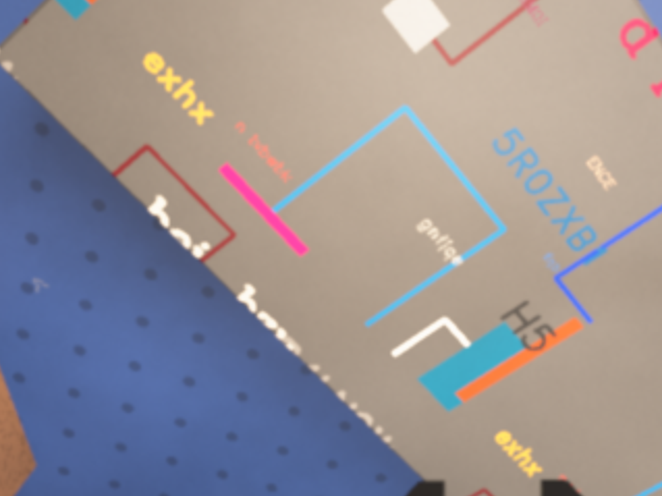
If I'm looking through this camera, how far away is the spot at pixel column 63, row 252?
about 223 millimetres
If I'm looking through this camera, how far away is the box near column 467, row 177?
about 149 millimetres
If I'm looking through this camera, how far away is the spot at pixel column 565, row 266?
about 153 millimetres
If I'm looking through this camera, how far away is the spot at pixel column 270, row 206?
about 159 millimetres
